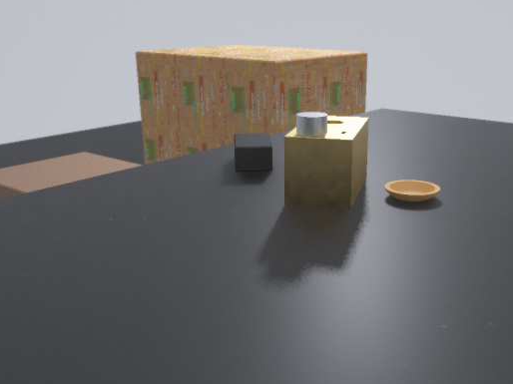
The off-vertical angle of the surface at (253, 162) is 0°.
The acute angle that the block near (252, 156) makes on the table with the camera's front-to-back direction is 2°.
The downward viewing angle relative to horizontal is 16°.
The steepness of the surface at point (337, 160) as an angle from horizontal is 90°.
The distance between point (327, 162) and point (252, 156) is 15.2 centimeters.
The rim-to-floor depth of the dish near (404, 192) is 0.7 centimeters.
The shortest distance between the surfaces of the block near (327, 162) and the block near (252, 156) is 4.3 centimeters.
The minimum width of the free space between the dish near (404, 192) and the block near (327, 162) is 2.5 centimeters.
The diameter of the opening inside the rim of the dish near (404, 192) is 4.4 centimeters.
